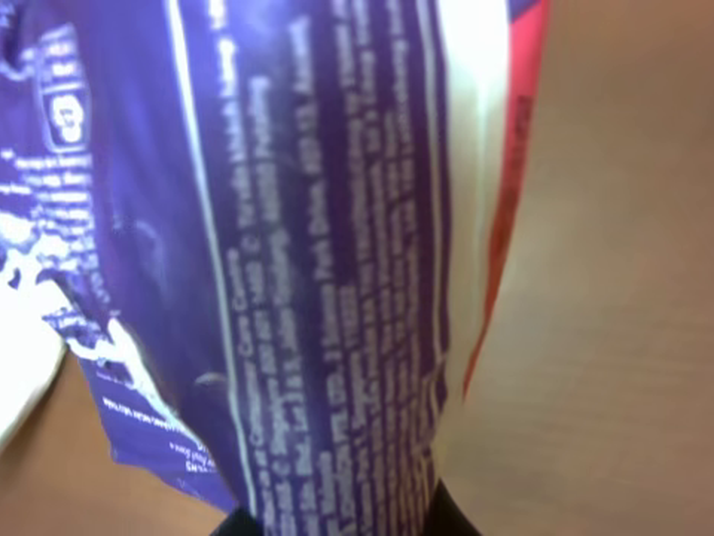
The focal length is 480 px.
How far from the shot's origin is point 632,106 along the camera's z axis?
303 millimetres

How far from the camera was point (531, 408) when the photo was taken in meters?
0.287

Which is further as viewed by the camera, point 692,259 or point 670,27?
point 670,27

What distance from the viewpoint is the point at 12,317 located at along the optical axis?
30.5cm

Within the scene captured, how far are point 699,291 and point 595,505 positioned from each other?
0.137 meters

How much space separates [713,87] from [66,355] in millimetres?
461

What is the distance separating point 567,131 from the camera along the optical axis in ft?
1.007

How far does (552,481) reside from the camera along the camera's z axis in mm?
280

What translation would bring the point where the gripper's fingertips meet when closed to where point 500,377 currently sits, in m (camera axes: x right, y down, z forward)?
(0.089, 0.031, 0.197)

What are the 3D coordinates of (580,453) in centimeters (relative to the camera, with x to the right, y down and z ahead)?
(12.9, 10.7, 28.0)

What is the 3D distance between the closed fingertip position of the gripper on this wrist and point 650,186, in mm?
282

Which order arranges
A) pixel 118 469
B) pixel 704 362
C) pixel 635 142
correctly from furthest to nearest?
pixel 118 469, pixel 635 142, pixel 704 362

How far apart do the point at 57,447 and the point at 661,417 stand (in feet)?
1.271

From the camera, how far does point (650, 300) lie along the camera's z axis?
0.939 ft

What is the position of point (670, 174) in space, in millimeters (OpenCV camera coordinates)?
(190, -56, 294)

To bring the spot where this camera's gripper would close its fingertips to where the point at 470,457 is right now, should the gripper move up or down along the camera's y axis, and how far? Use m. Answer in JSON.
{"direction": "down", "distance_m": 0.079}

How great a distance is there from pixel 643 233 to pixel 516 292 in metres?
0.083

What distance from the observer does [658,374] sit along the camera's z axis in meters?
0.280

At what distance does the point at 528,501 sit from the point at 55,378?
323mm

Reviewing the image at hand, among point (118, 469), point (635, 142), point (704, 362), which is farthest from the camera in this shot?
point (118, 469)

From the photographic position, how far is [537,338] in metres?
0.292

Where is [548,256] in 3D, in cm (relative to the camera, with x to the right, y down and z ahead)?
(11.7, -0.7, 29.8)

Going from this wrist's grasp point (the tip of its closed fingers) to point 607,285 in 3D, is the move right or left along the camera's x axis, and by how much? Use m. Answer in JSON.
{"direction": "right", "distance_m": 0.152}

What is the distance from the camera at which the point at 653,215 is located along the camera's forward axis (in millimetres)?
293

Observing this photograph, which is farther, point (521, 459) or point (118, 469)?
point (118, 469)

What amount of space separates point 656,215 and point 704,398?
0.354ft

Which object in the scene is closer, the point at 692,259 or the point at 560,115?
the point at 692,259
